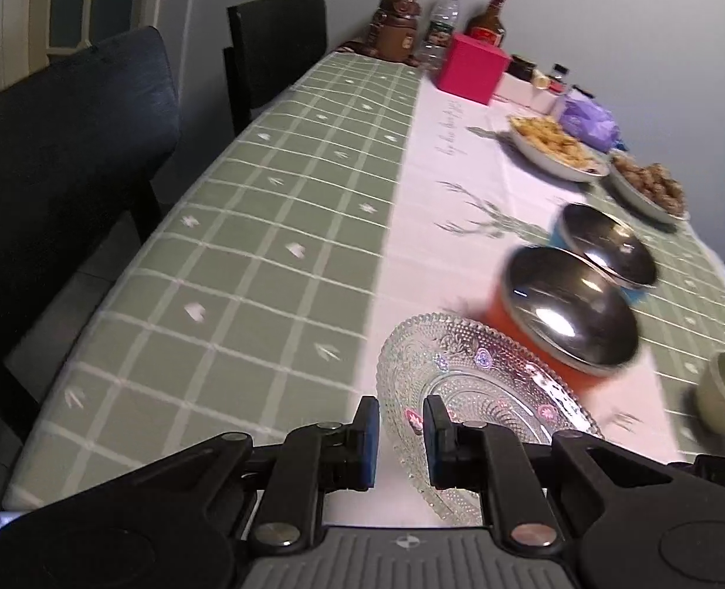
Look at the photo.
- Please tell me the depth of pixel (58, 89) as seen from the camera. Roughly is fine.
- Approx. 302 millimeters
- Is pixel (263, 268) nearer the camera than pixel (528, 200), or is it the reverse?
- Pixel (263, 268)
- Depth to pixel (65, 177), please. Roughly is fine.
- Approx. 332 millimeters
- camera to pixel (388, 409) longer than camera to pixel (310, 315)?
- No
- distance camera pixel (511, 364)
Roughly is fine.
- Approx. 196 millimeters
